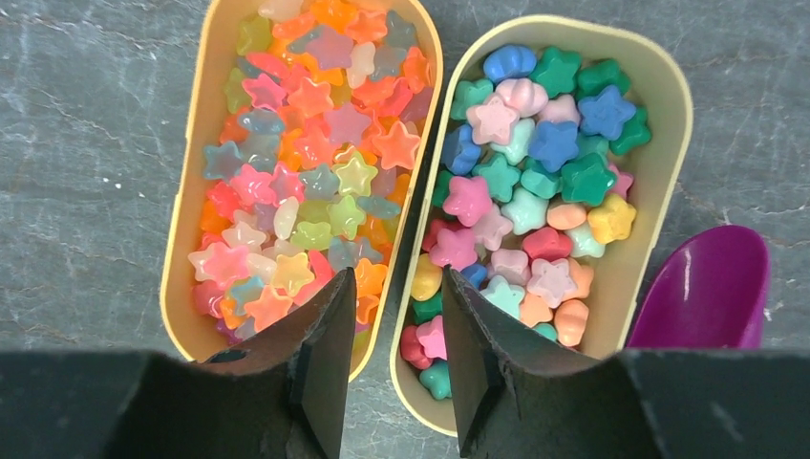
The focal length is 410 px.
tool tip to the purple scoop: 141mm
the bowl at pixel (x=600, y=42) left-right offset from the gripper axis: 84mm right
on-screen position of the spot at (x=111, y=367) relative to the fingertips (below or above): below
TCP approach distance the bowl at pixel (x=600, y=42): 88mm
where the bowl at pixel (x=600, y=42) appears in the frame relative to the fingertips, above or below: above
